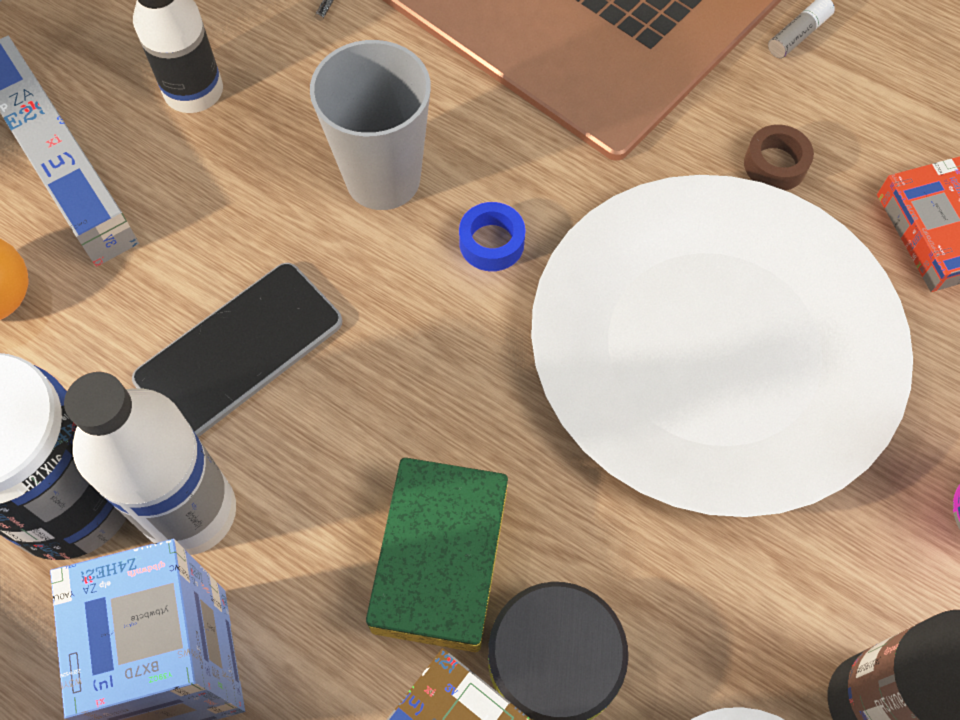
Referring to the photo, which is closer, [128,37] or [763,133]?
[763,133]

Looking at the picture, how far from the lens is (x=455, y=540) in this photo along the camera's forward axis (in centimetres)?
66.3

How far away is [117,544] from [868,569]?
495mm

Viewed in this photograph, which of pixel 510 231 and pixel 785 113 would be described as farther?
pixel 785 113

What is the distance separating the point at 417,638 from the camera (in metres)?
0.65

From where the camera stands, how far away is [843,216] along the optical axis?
0.80 metres

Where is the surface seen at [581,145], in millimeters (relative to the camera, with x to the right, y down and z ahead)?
(80, -170, 831)

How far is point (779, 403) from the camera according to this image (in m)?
0.73

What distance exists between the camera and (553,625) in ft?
2.10

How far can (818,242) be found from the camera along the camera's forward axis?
2.539ft

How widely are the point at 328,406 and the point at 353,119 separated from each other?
219 millimetres

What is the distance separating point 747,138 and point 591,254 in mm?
176

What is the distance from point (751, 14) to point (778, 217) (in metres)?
0.20

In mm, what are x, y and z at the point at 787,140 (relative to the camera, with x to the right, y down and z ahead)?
(239, -171, 818)

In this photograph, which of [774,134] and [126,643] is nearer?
[126,643]

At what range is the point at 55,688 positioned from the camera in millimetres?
656

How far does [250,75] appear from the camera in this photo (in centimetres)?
85.9

